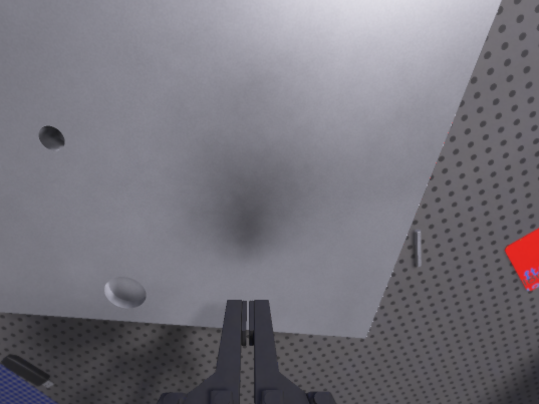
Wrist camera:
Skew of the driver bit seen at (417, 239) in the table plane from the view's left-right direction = 76°
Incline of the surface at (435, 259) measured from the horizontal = 0°
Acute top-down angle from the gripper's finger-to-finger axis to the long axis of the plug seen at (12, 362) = 53°
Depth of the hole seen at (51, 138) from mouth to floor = 1.2 cm
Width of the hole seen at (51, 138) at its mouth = 1.0 cm
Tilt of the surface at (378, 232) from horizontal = 0°
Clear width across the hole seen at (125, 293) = 2.0 cm
